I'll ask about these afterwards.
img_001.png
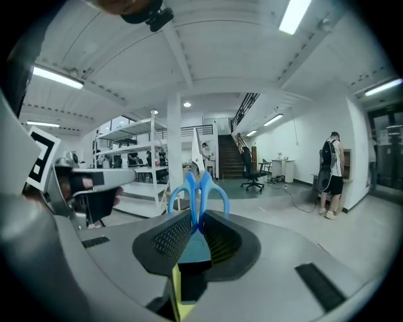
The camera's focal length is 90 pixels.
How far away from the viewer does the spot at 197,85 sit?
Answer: Around 5.3 ft.
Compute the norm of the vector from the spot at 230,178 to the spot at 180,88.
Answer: Around 10.6 ft.
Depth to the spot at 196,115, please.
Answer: Around 20.1 ft.
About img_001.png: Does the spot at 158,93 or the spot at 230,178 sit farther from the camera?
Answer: The spot at 230,178.
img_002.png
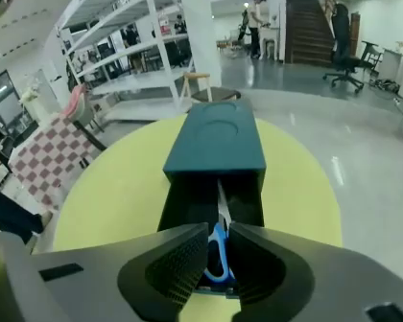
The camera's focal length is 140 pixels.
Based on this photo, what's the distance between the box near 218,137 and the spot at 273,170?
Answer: Around 0.4 ft.
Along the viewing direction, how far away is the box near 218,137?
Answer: Around 0.8 ft.
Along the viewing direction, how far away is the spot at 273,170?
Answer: Around 0.8 ft.
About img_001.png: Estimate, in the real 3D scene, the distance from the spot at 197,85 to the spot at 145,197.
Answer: Around 9.2 ft.
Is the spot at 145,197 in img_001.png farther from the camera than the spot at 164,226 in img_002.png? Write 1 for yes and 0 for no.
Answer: 1
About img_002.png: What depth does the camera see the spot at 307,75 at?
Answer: Around 5.3 ft.
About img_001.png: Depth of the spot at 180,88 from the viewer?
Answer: Around 5.4 ft.
